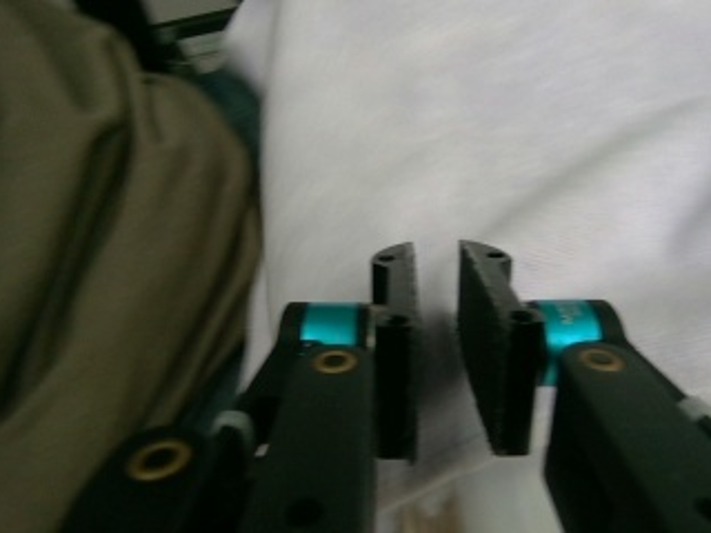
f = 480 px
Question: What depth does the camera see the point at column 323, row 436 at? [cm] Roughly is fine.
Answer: 6 centimeters.

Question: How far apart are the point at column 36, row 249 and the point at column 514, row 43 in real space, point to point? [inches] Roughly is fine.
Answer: ~9 inches

